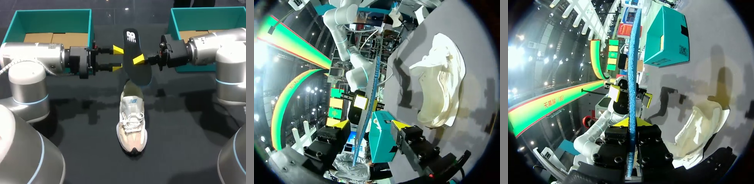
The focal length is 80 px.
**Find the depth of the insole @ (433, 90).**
Approximately 7.2 in.

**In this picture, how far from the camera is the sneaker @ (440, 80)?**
4.9 in or so.

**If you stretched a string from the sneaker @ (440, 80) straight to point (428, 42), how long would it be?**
Just about 10.6 in.

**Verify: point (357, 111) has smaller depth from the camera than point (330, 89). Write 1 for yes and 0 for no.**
1

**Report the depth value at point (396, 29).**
It's 93.0 in away.

